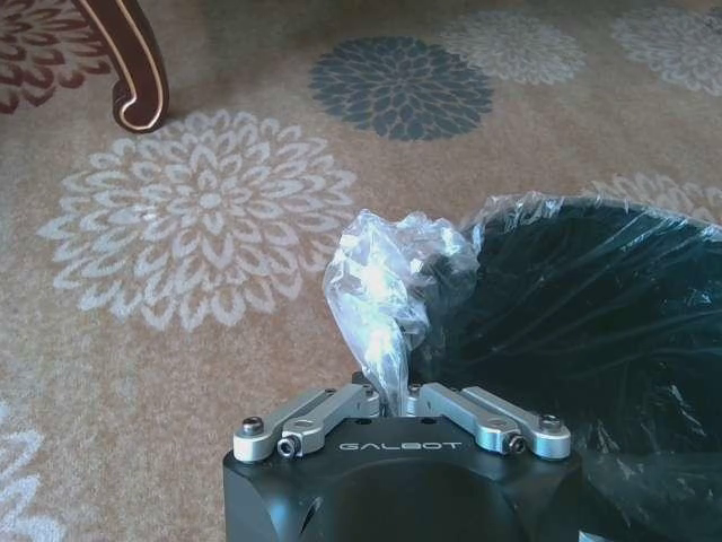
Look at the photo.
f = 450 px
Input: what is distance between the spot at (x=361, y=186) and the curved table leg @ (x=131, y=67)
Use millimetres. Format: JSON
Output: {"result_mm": 391}
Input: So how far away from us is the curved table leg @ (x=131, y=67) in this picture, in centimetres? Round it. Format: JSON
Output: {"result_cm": 67}
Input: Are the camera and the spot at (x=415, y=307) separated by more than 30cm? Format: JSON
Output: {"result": false}
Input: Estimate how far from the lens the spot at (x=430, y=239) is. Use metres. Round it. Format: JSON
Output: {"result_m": 0.20}
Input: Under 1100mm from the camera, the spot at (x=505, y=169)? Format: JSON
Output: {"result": true}
